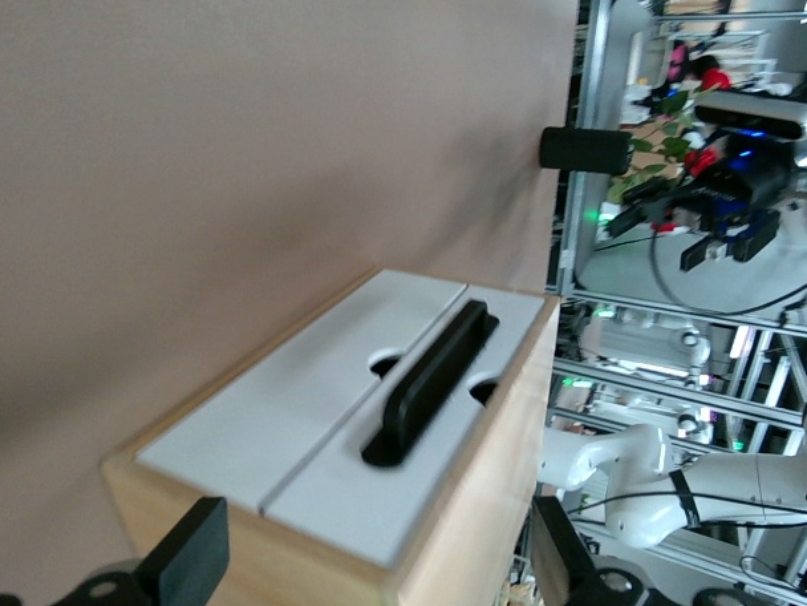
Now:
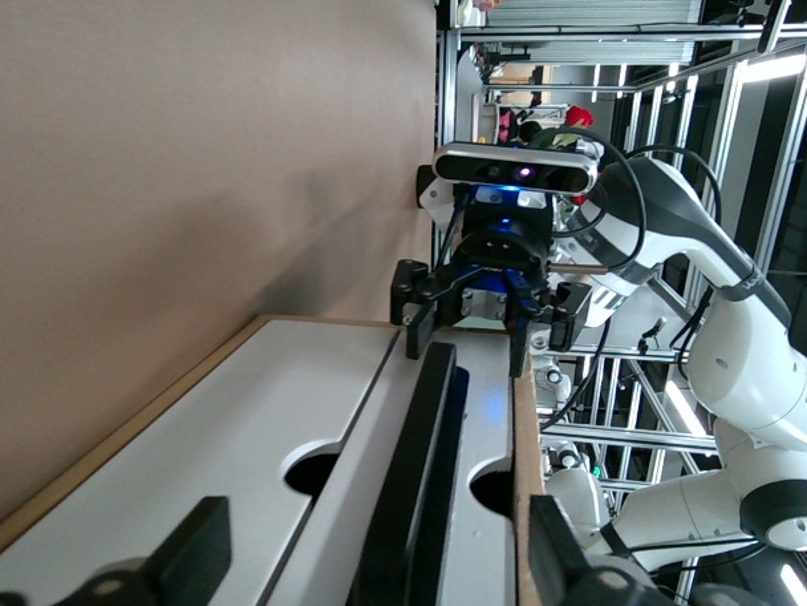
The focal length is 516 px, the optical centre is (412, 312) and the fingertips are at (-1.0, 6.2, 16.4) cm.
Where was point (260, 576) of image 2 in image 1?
[345, 405]
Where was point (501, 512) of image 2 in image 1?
[480, 402]
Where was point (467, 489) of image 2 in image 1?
[467, 387]
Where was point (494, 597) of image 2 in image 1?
[457, 436]
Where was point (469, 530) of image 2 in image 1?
[459, 407]
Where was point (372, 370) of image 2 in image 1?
[438, 311]
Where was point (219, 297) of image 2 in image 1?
[344, 246]
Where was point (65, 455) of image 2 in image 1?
[258, 335]
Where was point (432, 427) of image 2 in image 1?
[445, 343]
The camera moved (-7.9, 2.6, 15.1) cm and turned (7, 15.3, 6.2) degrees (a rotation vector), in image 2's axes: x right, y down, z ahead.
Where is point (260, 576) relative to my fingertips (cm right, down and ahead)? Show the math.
Match in image 1: (345, 405)
Lens distortion: small
Corrected for the turn = (345, 405) rotated by (-7, -15.3, -6.2) degrees = (207, 497)
Shift in y = 497 - 576 = -79 px
Pixels from centre = 497 - 312 = 185 px
Depth = (focal length * move down - pixels from centre * move ahead) / shift = (516 * 2.6 - 185 * 15.1) / (-79) = (1341.6 - 2793.5) / (-79) = -1451.9 / (-79) = 18.4 cm
Right of the camera = (x - centre x) * depth / focal length = (260 - 412) * 18.4 / 516 = -5.4 cm
Down from the camera = (y - centre y) * depth / focal length = (576 - 312) * 18.4 / 516 = 9.4 cm
From the fingertips = (right, down, depth) - fingertips = (-5.4, 9.4, 18.4) - (-1.0, 6.2, 16.4) = (-4.4, 3.2, 2.0) cm
Between the fingers? no
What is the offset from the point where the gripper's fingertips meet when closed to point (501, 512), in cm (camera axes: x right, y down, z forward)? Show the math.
Match in image 1: (480, 402)
Lens distortion: small
Corrected for the turn = (480, 402) rotated by (-7, -15.3, -6.2) degrees = (355, 468)
Shift in x = 355 - 501 = -146 px
Pixels from centre = 355 - 412 = -57 px
Depth = (focal length * move right - pixels from centre * move ahead) / shift = (516 * (-7.9) - (-57) * 15.1) / (-146) = (-4076.4 - (-860.7)) / (-146) = -3215.7 / (-146) = 22.0 cm
Right of the camera = (x - centre x) * depth / focal length = (501 - 412) * 22.0 / 516 = 3.8 cm
Down from the camera = (y - centre y) * depth / focal length = (512 - 312) * 22.0 / 516 = 8.5 cm
From the fingertips = (right, down, depth) - fingertips = (3.8, 8.5, 22.0) - (-1.0, 6.2, 16.4) = (4.8, 2.3, 5.6) cm
Between the fingers? no
